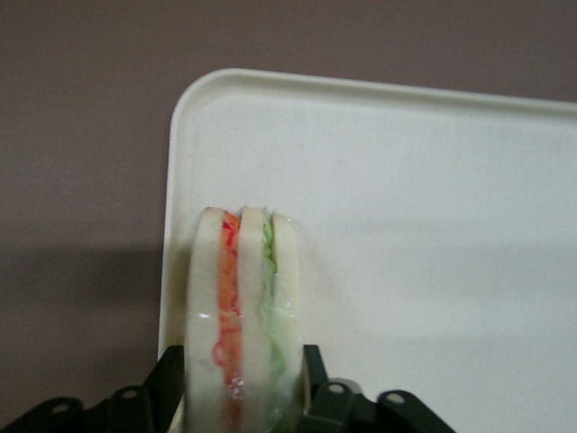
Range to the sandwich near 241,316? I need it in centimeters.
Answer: 14.5
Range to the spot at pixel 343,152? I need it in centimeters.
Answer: 19.9
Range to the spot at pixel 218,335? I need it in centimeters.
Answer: 14.0
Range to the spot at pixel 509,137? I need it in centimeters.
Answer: 21.2
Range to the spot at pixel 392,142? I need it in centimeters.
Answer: 20.2
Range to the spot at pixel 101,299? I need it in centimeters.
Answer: 18.7
